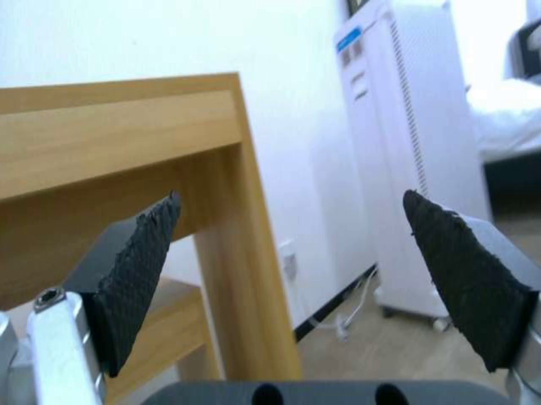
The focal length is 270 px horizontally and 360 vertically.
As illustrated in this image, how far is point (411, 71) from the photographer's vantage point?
108.1cm

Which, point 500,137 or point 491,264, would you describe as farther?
point 500,137

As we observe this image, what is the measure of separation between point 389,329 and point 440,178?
21.91 inches

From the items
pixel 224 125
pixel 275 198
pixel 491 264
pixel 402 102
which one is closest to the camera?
pixel 491 264

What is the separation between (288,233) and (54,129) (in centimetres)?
113.8

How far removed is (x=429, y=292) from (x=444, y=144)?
1.599 feet

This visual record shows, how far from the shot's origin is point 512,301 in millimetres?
75

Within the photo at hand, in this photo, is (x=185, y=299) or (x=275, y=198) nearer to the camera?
(x=185, y=299)

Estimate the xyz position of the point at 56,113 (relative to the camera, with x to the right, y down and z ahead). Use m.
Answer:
(-0.276, -0.086, 0.351)

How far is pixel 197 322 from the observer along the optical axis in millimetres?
577

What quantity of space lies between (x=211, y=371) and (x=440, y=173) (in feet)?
3.561

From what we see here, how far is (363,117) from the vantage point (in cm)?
116.4

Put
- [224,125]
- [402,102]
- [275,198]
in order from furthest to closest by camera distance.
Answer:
1. [275,198]
2. [402,102]
3. [224,125]

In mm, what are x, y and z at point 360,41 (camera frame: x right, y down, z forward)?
(363, -489, 1113)

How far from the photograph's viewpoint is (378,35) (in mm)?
1053

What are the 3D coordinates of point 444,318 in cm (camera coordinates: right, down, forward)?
(69.2, 35.2, 108.9)

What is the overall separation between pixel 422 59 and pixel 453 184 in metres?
0.430

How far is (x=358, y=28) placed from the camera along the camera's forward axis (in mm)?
1114

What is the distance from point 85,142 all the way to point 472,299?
436mm

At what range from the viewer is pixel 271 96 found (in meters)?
1.441

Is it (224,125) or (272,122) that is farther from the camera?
(272,122)

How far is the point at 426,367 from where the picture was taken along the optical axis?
101.0 cm

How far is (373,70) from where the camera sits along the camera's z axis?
109.2cm
